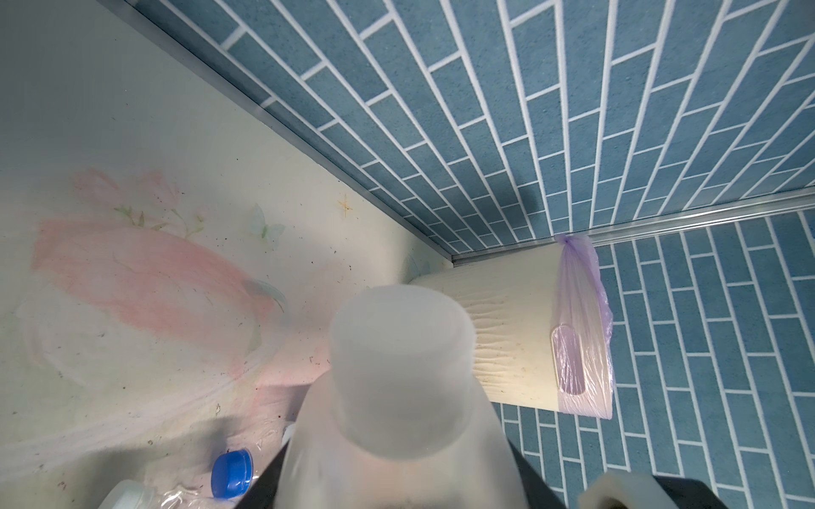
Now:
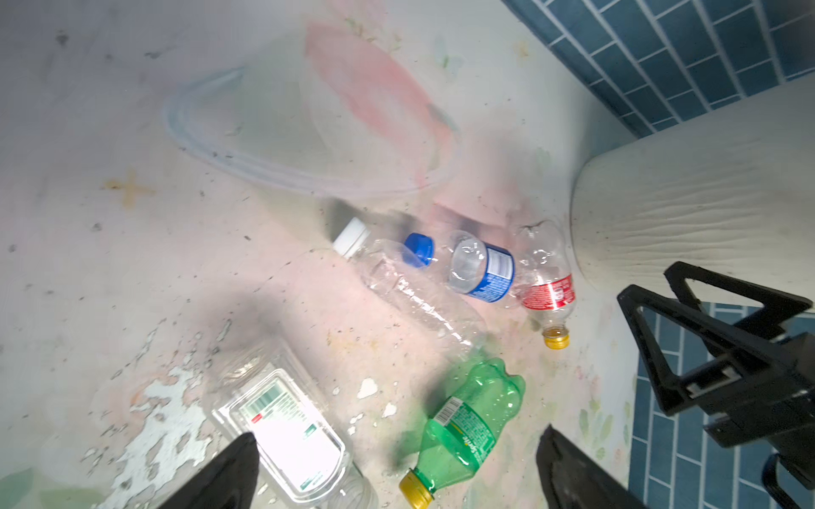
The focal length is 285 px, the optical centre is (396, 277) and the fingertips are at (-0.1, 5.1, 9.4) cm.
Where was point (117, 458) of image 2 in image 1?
out of view
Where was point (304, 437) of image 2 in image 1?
out of view
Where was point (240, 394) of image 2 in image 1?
out of view
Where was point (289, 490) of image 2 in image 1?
out of view
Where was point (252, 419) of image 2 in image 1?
out of view
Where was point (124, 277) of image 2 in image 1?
out of view
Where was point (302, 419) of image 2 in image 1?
out of view
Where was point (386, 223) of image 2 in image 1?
[187, 445]
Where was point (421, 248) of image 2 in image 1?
[235, 475]
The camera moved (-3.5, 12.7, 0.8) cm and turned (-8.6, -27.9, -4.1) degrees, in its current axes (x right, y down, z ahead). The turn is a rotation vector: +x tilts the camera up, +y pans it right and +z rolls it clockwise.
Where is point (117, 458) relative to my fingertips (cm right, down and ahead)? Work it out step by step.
Same point in image 1: out of view, so can't triangulate
Depth ≈ 18.7 cm
Right of the camera ≈ -18.4 cm
Down from the camera ≈ 11.1 cm
From the fingertips = (right, down, depth) - fingertips = (-18.4, 11.1, 18.7) - (-0.1, 5.1, 9.4) = (-18.3, 6.0, 9.3) cm
Is that point where the fingertips would close? no
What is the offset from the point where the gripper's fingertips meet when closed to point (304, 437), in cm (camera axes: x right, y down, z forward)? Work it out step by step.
Same point in image 1: out of view, so can't triangulate
Depth ≈ 18.7 cm
Right of the camera ≈ -6.0 cm
Down from the camera ≈ 9.7 cm
From the fingertips = (right, down, depth) - fingertips = (-6.0, 9.7, 18.7) - (-0.1, 5.1, 9.4) = (-5.9, 4.6, 9.3) cm
Is that point where the fingertips would close? no
